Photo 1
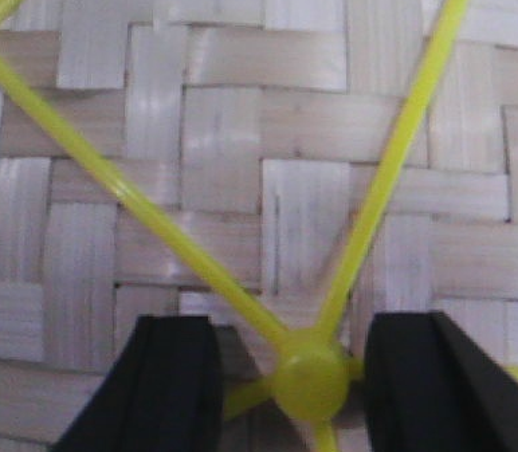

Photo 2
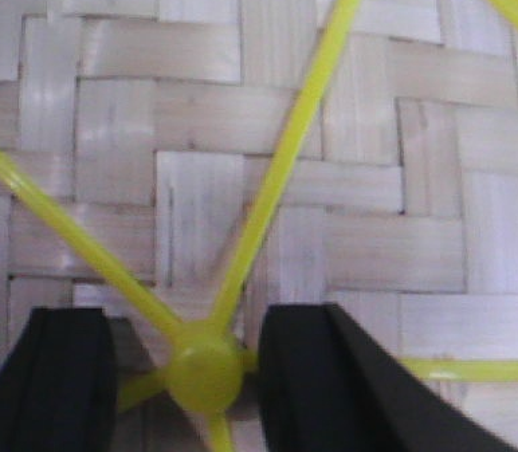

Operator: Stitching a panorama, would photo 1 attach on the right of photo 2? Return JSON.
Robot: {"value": "no"}
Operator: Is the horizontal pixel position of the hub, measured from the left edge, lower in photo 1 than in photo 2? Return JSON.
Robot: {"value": "no"}
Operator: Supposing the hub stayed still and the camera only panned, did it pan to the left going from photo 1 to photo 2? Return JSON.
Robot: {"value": "no"}
